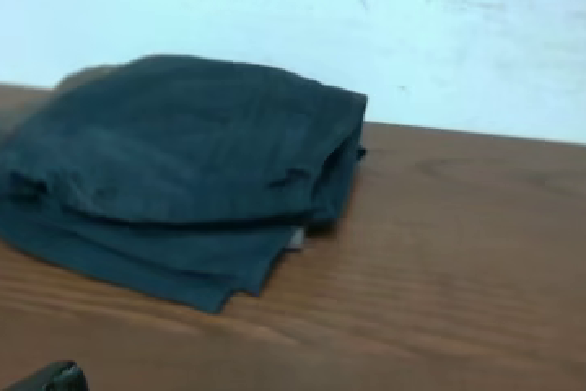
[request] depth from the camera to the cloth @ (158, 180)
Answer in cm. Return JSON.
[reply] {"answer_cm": 36.5}
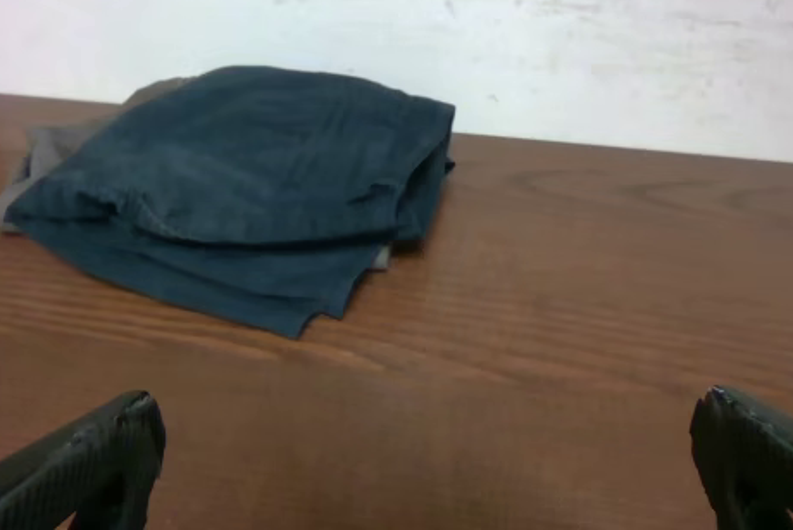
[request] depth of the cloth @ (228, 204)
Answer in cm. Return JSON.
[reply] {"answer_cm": 36.1}
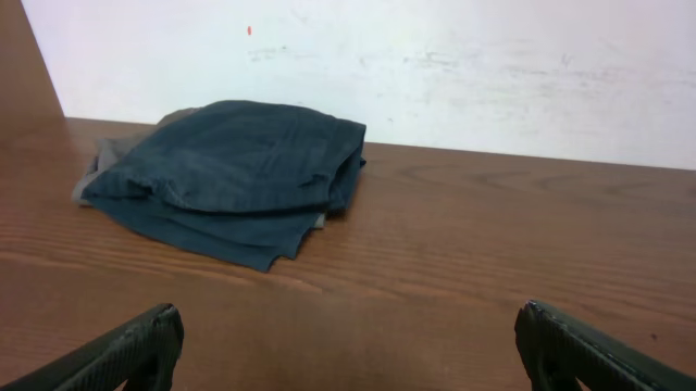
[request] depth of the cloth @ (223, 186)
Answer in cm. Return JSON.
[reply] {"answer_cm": 36.1}
